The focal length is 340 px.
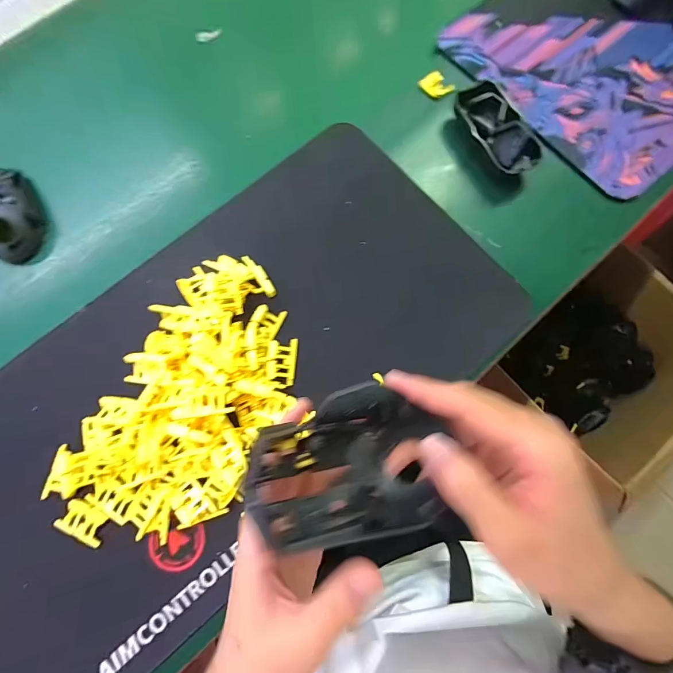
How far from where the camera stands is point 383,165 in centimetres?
39.8

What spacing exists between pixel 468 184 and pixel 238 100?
1.830 feet

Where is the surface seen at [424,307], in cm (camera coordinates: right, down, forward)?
(11.1, -3.6, 43.4)

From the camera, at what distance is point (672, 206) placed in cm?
82.3

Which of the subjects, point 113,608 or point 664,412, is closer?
point 113,608

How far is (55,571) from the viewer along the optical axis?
0.393 m

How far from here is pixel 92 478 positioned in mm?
301

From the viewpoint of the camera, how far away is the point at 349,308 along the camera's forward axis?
465 mm

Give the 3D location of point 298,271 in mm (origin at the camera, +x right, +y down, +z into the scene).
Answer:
(-51, -86, 456)

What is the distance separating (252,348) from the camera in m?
0.312

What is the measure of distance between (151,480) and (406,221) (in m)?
0.380

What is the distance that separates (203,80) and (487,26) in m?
0.512

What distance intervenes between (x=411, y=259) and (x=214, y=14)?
1.948 feet

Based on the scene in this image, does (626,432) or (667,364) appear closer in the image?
(667,364)

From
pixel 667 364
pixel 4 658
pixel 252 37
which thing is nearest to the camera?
pixel 4 658

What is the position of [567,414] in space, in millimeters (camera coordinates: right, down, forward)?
(614, 207, 915)

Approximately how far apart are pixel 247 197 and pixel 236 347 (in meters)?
0.202

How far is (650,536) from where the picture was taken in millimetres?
1039

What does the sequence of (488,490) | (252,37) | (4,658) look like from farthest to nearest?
(252,37) → (4,658) → (488,490)

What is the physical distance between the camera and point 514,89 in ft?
1.311

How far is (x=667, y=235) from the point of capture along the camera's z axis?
1090mm

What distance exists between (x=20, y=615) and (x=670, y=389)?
1560mm

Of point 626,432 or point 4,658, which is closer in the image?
point 4,658
